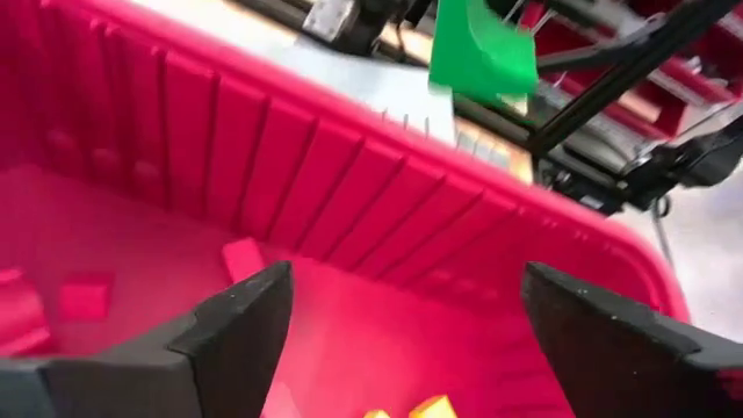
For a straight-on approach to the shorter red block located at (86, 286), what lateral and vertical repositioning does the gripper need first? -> left: 24.0 centimeters, down: 10.0 centimeters
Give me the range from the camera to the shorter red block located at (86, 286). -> 29.5 centimeters
